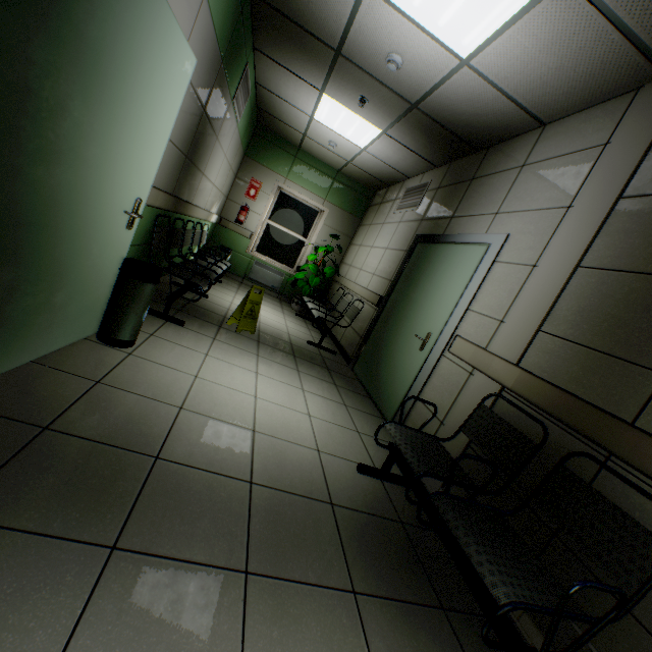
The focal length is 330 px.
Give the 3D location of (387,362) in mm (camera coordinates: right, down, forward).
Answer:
(755, 443, 3994)

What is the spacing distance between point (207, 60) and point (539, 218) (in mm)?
3209

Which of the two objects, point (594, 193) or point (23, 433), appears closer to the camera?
point (23, 433)

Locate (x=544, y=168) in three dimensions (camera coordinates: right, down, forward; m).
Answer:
(1.92, -1.39, 2.87)

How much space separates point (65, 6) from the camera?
1.15m

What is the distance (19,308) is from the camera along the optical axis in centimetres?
157

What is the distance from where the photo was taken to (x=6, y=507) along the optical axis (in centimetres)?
113

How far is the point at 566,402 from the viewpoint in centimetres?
188

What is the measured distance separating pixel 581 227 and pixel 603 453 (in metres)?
1.51

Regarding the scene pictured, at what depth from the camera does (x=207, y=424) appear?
2080 millimetres

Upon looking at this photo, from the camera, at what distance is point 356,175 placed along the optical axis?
7.23 meters

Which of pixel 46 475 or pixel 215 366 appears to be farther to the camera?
pixel 215 366

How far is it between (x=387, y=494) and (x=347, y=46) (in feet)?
13.6

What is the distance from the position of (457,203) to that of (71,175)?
384 centimetres

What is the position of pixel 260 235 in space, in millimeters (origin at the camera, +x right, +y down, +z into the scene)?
(-1555, -2134, 7715)

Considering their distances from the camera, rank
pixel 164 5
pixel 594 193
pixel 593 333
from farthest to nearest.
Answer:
pixel 594 193 → pixel 593 333 → pixel 164 5

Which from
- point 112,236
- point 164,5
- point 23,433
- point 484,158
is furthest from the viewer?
point 484,158

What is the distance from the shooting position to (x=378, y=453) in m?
2.78

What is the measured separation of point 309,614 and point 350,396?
258 cm

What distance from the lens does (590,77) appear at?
7.86 ft

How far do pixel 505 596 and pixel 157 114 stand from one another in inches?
115

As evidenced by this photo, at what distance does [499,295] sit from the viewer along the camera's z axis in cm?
276

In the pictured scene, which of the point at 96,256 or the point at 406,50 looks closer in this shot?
the point at 96,256
